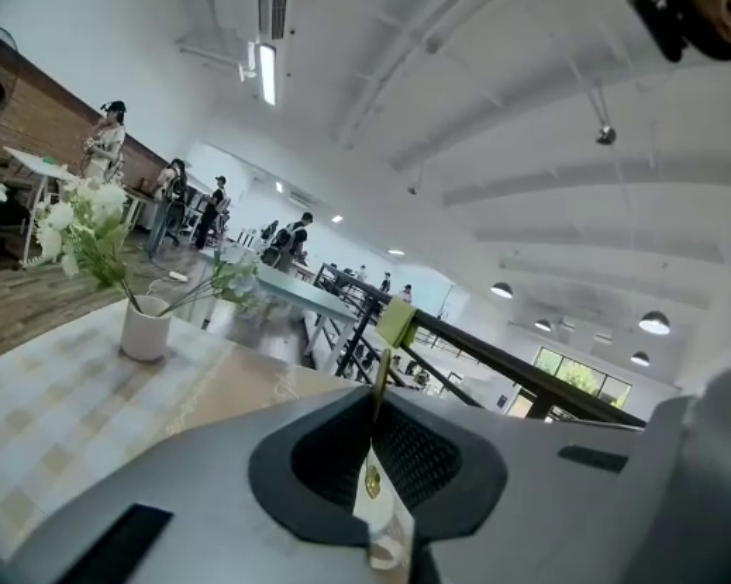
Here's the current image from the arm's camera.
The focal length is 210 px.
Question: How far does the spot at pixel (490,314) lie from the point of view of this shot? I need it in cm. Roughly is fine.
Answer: 432cm.

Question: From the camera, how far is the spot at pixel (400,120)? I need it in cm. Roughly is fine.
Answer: 240cm.

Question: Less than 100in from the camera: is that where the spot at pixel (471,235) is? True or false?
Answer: False.

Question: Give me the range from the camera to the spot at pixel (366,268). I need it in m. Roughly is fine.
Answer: 4.28m.

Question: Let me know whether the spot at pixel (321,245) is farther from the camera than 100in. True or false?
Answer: True.

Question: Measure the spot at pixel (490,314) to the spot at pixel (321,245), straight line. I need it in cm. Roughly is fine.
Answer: 392cm.

